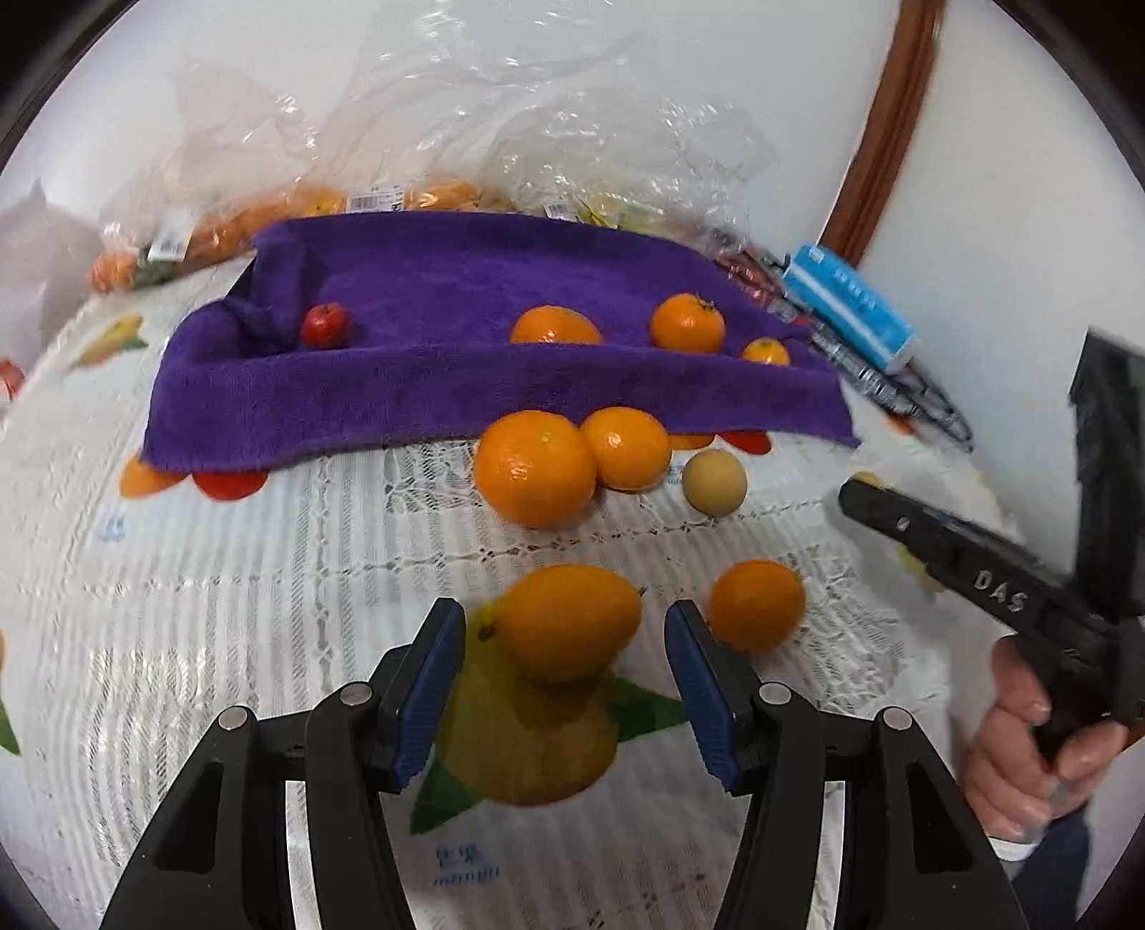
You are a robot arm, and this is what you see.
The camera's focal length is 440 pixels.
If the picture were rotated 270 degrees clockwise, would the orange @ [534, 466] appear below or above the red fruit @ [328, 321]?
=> above
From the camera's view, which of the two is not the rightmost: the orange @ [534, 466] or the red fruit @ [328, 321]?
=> the red fruit
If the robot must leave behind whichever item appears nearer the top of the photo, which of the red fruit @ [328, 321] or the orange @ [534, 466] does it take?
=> the orange
